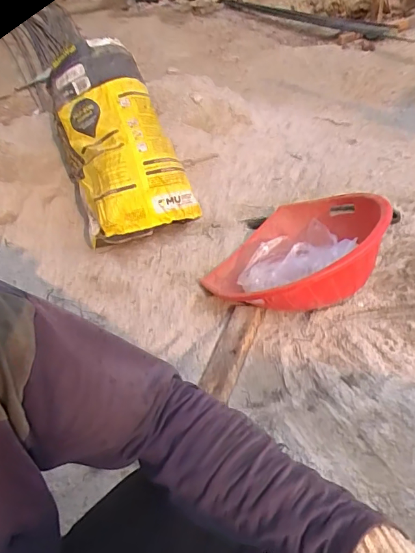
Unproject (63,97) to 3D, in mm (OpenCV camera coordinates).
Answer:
(-494, -612, 1499)

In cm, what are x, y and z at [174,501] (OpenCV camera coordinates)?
(-2.8, 19.1, 37.1)

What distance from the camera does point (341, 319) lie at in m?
1.014

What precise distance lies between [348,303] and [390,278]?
13.5cm

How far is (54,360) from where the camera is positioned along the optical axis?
308 millimetres

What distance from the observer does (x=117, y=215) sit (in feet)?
4.395

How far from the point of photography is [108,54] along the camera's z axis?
5.085 ft

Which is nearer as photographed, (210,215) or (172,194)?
(172,194)

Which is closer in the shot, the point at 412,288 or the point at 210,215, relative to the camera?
the point at 412,288

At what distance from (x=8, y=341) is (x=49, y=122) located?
1.732 meters

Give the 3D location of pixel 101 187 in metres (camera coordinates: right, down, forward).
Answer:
(-0.331, -0.276, 1.360)

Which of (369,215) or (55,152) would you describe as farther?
(55,152)

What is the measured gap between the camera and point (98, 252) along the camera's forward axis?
145.1cm

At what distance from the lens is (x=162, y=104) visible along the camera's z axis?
1.899m

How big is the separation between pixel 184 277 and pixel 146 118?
1.833 ft

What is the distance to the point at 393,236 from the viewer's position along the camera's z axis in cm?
117.7

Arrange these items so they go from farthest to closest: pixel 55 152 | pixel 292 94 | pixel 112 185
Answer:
pixel 292 94, pixel 55 152, pixel 112 185

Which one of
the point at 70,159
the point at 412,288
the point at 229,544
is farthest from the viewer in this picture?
the point at 70,159

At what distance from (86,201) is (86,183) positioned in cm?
6.2

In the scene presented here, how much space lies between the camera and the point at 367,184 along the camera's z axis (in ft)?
4.715

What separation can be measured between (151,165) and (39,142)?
2.015ft

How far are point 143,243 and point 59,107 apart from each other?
0.562 m

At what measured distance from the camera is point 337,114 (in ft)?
6.647
